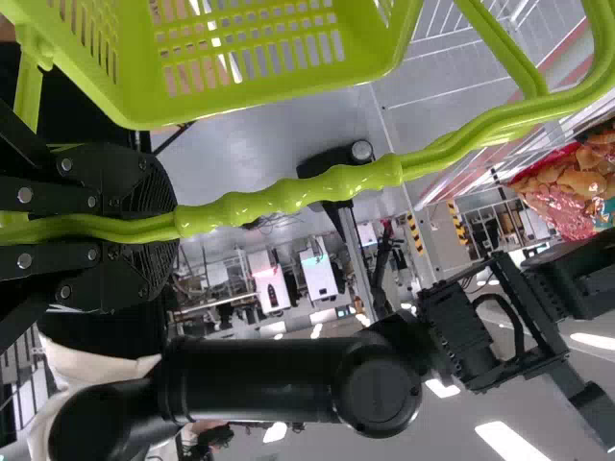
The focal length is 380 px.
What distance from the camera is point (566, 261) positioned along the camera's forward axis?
29.5cm

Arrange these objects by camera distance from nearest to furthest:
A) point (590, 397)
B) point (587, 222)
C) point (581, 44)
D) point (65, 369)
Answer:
point (581, 44) < point (590, 397) < point (587, 222) < point (65, 369)

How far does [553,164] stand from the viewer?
17.56 inches

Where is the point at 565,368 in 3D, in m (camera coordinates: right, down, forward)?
(0.211, 0.116, 0.305)

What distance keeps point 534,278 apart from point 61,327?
123.6cm

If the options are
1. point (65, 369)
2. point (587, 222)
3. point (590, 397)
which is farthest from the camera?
point (65, 369)

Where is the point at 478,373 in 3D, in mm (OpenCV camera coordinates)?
(142, 122, 311)

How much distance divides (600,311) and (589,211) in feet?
0.64

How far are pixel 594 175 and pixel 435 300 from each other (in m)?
0.24

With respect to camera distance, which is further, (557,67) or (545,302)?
(545,302)

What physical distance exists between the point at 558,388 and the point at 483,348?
67 mm

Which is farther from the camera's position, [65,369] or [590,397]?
[65,369]

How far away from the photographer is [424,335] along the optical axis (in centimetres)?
32.6

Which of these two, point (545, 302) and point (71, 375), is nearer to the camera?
point (545, 302)

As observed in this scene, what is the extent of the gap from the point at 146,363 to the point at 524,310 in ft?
3.81

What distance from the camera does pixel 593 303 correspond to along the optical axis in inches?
11.22

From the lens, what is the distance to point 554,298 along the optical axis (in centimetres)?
30.4

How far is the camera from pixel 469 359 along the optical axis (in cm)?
31.3

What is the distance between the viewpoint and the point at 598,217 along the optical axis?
42.6cm

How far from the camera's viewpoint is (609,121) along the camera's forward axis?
349mm

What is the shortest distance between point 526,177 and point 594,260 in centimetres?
22.1

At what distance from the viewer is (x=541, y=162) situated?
18.32 inches

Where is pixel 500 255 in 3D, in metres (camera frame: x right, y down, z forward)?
(0.168, 0.025, 0.327)
